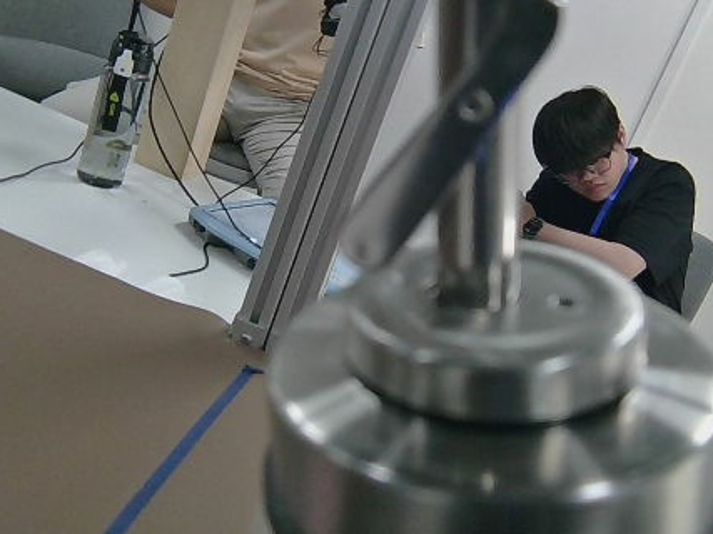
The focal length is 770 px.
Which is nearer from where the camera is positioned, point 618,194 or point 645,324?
point 645,324

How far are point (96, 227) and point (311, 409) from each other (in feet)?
3.222

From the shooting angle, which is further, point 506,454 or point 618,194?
point 618,194

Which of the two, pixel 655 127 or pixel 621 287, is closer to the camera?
pixel 621 287

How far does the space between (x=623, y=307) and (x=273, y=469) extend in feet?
0.257

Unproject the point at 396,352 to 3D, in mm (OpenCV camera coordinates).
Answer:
(8, 16, 147)

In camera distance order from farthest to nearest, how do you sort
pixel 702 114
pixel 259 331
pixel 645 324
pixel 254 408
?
pixel 702 114 > pixel 259 331 > pixel 254 408 > pixel 645 324

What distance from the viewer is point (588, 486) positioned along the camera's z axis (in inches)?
5.23

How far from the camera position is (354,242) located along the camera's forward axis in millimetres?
161

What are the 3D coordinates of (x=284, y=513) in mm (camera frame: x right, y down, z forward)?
(-14, 48, 155)

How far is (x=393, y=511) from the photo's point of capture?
138 mm

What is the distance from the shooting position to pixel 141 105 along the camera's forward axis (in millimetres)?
1184

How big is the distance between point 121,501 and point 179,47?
0.961m

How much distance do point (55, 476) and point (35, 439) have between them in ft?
0.118

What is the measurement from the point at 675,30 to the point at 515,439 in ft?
8.061

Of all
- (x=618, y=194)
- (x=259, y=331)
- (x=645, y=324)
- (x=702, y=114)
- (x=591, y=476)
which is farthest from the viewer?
(x=702, y=114)

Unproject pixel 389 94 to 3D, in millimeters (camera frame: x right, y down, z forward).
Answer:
(26, -137, 606)

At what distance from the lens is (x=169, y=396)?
600 millimetres

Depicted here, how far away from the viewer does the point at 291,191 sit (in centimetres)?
64.3

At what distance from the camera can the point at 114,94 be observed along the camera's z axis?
115.1 cm

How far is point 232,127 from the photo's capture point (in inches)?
67.37

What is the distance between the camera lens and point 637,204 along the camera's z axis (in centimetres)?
171.4

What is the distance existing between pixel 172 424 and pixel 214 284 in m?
0.471
